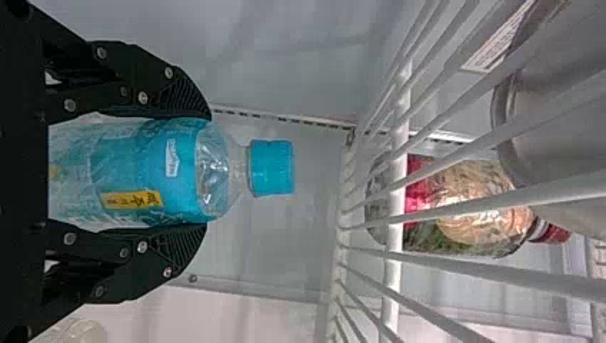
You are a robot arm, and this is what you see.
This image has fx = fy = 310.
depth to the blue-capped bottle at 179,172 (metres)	0.150
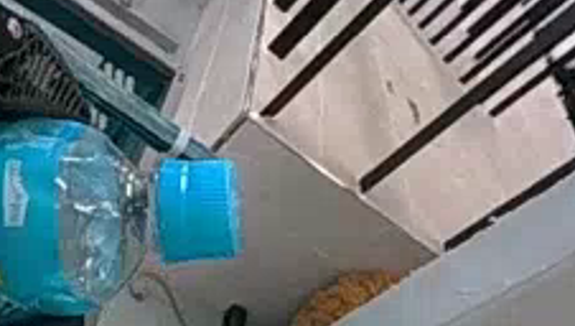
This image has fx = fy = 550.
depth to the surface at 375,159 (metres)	1.380
